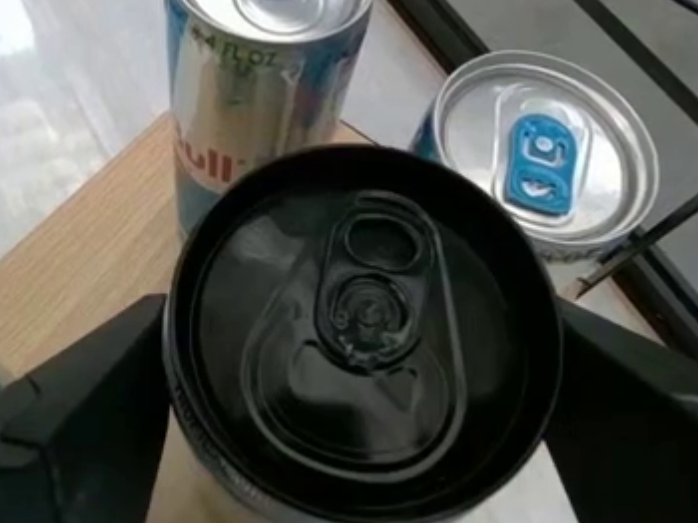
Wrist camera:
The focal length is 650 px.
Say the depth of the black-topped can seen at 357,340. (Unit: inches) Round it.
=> approximately 4 in
